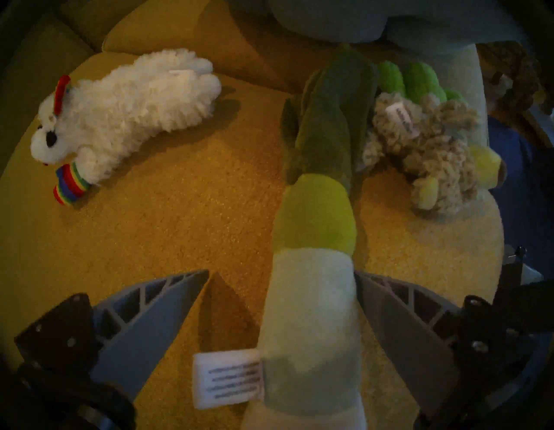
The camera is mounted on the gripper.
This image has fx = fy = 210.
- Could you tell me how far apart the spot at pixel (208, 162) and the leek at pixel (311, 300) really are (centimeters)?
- My estimate is 12.6 cm.
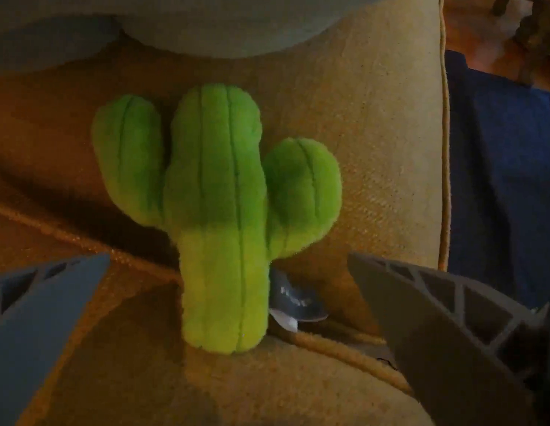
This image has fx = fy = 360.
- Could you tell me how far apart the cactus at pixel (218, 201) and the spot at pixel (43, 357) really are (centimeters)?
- My estimate is 7.1 cm.
